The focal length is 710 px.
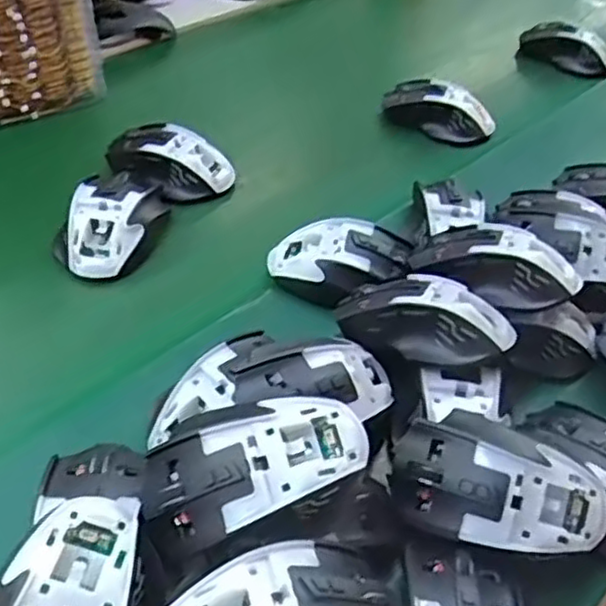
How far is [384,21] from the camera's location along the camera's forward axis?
1.247 metres

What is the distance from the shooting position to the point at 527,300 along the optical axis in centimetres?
48.6

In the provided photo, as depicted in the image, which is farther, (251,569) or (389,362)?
(389,362)

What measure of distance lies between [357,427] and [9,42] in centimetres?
51.3

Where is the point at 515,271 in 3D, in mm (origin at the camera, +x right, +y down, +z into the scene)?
(145, -22, 483)

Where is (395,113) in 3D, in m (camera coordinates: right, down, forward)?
(0.100, -0.205, 0.765)

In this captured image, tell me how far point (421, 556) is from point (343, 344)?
0.130 metres

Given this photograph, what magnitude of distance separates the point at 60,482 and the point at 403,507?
0.620 feet

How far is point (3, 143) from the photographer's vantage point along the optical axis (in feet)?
2.468

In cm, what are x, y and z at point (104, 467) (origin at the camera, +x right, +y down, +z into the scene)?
(-11.0, 9.1, 39.5)

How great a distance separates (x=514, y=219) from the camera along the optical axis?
578 millimetres

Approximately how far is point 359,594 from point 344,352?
0.485ft

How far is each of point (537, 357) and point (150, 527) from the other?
11.39 inches

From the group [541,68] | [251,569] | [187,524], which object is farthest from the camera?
[541,68]

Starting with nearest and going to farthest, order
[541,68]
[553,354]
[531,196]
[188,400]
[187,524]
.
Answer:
[187,524]
[188,400]
[553,354]
[531,196]
[541,68]

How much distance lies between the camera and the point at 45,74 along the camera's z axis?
0.697 meters

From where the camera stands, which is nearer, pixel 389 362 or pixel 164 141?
pixel 389 362

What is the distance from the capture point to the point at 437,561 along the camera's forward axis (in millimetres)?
380

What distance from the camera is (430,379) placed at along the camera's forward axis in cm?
44.5

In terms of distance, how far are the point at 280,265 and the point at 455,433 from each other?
205mm

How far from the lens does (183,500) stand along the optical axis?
0.355 metres

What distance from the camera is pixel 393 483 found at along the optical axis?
40.5 centimetres

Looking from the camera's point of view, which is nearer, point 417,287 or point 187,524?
point 187,524
